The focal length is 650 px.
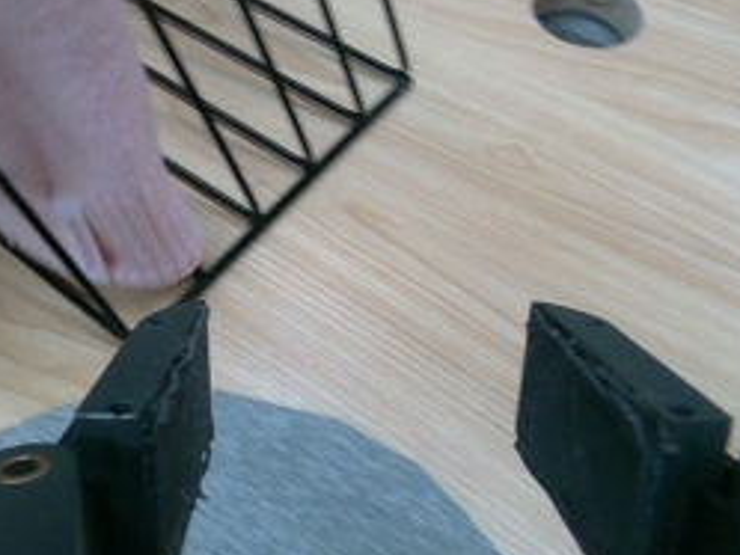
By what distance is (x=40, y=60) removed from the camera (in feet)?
0.49

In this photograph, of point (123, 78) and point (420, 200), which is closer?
point (123, 78)

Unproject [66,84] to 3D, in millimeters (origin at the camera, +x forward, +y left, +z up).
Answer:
(156, 75, 48)

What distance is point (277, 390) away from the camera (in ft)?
0.67

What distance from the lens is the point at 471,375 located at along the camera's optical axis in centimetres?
21.0

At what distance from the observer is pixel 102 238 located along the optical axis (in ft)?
0.65

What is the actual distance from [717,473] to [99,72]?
0.510 feet

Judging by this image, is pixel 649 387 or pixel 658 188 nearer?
pixel 649 387

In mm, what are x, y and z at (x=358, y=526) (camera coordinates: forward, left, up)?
(177, 4, -70)

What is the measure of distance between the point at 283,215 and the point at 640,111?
153 mm

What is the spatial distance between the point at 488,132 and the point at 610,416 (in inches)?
7.96

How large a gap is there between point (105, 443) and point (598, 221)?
0.704ft

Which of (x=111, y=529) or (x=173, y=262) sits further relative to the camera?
(x=173, y=262)

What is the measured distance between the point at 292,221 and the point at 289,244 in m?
0.01

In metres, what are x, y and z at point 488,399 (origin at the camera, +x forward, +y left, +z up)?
(0.206, -0.037, -0.039)

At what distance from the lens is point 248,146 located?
25.4 cm

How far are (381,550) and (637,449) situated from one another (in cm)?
11.8

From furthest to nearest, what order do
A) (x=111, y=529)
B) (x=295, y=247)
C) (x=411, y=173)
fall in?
(x=411, y=173), (x=295, y=247), (x=111, y=529)

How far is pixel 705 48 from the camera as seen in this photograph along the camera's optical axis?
0.30m

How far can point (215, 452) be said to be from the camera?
0.18 m

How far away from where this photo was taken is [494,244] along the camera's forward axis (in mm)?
238

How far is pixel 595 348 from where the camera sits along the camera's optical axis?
8.7 cm

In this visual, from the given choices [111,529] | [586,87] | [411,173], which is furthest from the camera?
[586,87]
